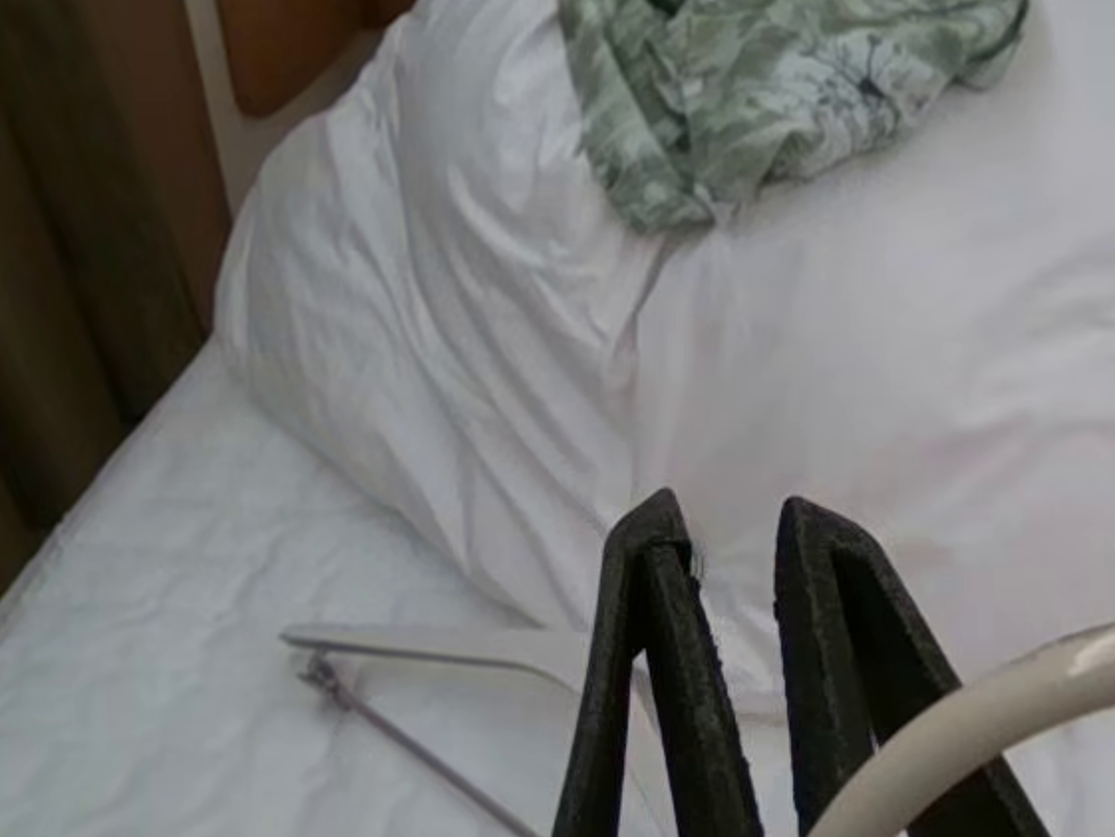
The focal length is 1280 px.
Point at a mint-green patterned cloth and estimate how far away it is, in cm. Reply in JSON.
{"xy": [780, 0], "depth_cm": 83.6}
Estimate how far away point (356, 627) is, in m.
0.97
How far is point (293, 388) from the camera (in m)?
1.11
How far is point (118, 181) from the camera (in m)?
1.80
